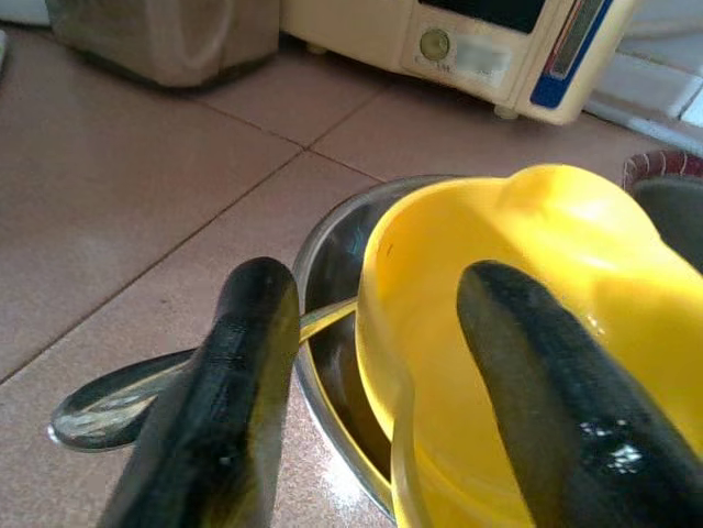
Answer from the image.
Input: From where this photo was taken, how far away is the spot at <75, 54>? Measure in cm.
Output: 28.5 centimetres.
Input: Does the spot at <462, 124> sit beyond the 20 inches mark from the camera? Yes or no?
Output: no
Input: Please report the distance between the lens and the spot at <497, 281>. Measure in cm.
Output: That's 9.4 centimetres.
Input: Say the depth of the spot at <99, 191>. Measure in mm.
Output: Somewhere near 205 millimetres.
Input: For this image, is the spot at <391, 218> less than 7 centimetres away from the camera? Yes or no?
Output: no
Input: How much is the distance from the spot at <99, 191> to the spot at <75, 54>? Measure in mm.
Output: It's about 144 millimetres.
